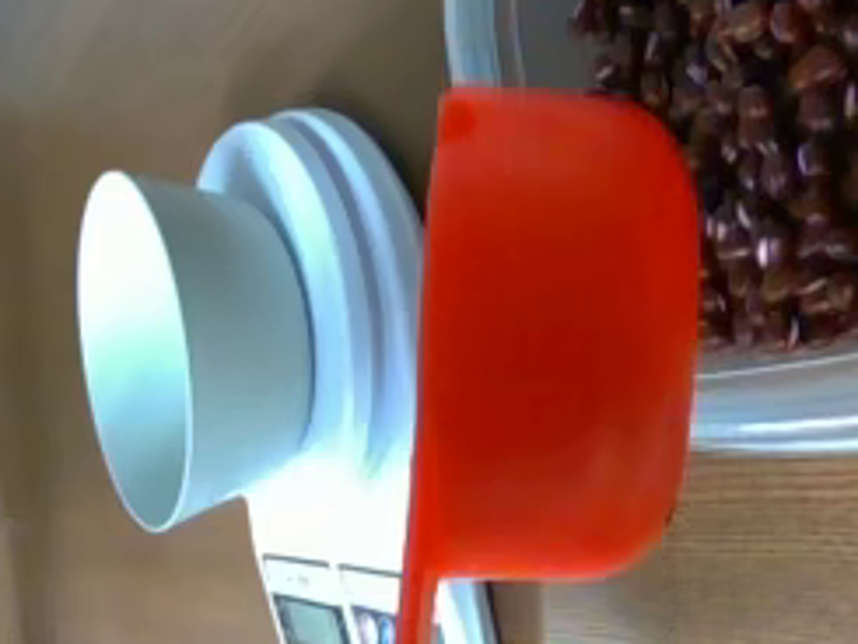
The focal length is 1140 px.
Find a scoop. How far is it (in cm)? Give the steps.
Pixel: (565, 246)
Edge pixels: (423, 401), (688, 422)
Span in pixels = √((688 - 423)² + (422 - 401)²) = 266 px
Real span ≈ 2.3 cm
Distance = focal length · real span / span in pixels = 1140 · 2.3 / 266 = 9.9 cm
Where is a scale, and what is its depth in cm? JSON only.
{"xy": [292, 166], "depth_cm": 36.3}
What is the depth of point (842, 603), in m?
0.24
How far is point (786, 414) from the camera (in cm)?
15.8
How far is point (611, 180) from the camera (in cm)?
9.9
